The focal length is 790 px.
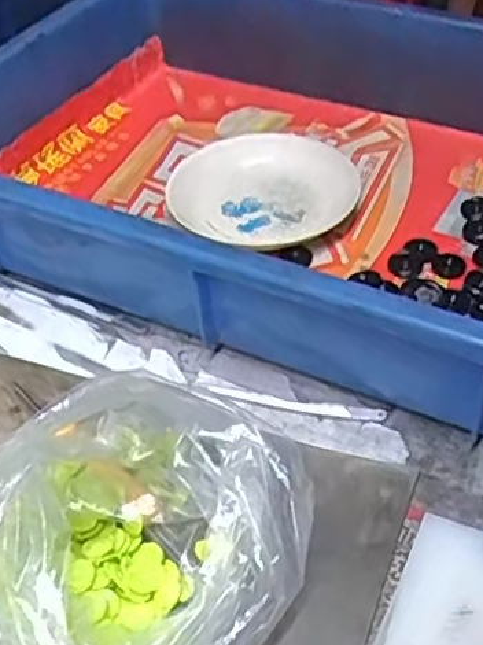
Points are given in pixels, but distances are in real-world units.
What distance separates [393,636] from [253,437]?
9.8 cm

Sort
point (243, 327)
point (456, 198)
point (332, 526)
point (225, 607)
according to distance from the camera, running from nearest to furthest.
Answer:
point (225, 607) < point (332, 526) < point (243, 327) < point (456, 198)

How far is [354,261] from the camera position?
0.47 meters

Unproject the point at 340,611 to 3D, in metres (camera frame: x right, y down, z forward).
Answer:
(0.041, 0.119, 0.314)

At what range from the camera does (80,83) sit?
57.3 centimetres

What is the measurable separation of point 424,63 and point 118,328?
0.29 meters

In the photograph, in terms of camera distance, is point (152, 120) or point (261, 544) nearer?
point (261, 544)

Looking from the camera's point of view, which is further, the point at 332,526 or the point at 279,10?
the point at 279,10

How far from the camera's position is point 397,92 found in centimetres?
61.2

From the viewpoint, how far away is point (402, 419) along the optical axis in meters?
0.39

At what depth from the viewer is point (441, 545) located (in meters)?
0.33

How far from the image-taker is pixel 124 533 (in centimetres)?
33.9

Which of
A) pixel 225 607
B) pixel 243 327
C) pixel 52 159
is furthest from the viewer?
pixel 52 159

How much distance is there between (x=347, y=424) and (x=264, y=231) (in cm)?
15.1

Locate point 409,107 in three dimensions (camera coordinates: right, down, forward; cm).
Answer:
(12.8, -16.0, 61.9)

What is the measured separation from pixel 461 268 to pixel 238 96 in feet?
0.78

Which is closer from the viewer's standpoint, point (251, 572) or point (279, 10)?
point (251, 572)

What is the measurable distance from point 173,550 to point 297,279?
13.0cm

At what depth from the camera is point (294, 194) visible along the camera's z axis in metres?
0.51

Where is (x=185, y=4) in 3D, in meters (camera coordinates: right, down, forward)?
(-0.039, -0.230, 0.623)

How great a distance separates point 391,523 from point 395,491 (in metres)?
0.02

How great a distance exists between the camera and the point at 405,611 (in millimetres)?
304

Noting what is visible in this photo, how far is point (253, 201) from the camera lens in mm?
515
